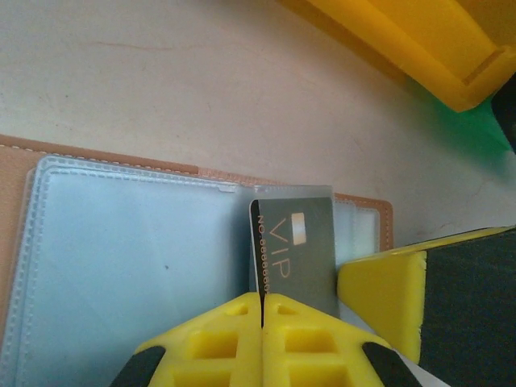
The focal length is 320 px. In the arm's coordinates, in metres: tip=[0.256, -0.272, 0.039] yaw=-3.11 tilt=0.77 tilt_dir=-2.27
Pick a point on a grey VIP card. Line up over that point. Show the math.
Grey VIP card: at (296, 254)
Going straight down, the gripper lands at: (234, 299)
Error right in the picture ~ 0.019 m
Error up in the picture ~ 0.014 m
Picture right, in the arm's axes = (cos(yaw), sin(yaw)) = (cos(-3.11), sin(-3.11)) = (-1.000, -0.032)
Picture up, in the arm's axes = (-sin(yaw), cos(yaw)) = (0.032, -1.000)
Move = error right * picture right + error up * picture up = 0.019 * (-1.000, -0.032) + 0.014 * (0.032, -1.000) = (-0.019, -0.015) m
Target = tip + move = (0.256, -0.272) + (-0.019, -0.015) = (0.237, -0.287) m
Length of the move = sqrt((-0.019)**2 + (-0.015)**2) = 0.024 m
Lined up before the move (within 0.02 m)? 0.024 >= 0.02, so no
